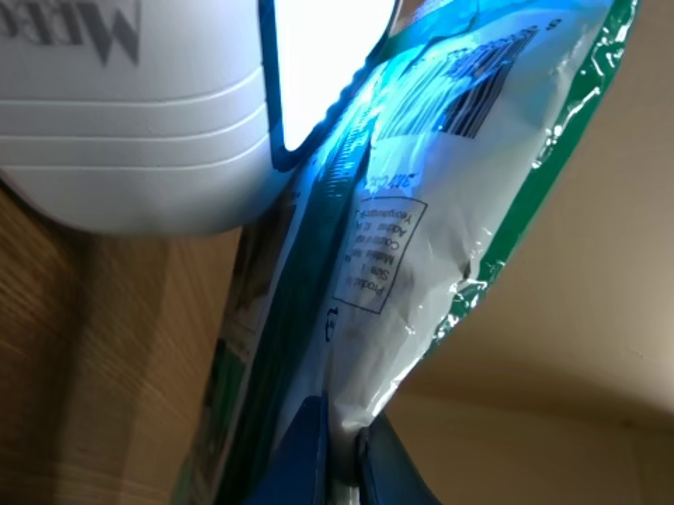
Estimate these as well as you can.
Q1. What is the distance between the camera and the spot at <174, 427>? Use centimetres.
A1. about 29.1 centimetres

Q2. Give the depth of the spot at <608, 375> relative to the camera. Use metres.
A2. about 0.608 metres

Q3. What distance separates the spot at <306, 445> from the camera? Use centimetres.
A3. about 7.0 centimetres

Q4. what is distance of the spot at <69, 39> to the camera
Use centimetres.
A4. about 7.4 centimetres

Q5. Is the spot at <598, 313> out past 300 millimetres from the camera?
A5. yes

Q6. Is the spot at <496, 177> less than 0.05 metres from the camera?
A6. no

